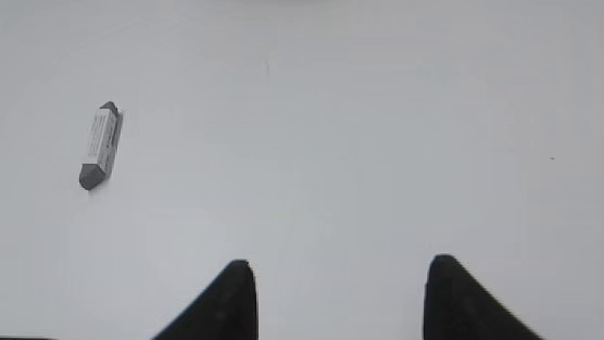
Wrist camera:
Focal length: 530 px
Right now, the eraser at x=98, y=159 is 28.9 cm from the gripper tips.
